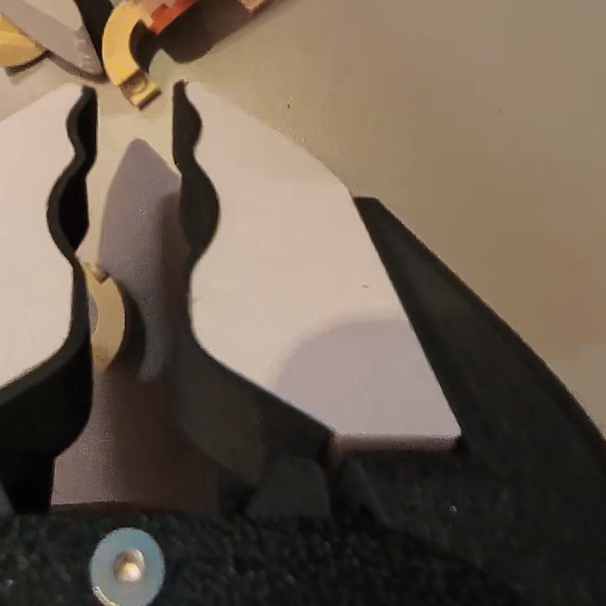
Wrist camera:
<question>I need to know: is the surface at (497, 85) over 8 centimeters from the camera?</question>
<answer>Yep</answer>
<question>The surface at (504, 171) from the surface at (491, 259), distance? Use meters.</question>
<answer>0.021</answer>
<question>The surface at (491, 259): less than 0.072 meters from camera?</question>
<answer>Nope</answer>
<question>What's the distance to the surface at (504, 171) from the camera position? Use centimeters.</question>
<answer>15.9</answer>
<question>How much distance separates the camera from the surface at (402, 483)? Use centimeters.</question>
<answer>6.9</answer>
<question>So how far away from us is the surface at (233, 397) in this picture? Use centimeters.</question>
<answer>7.3</answer>
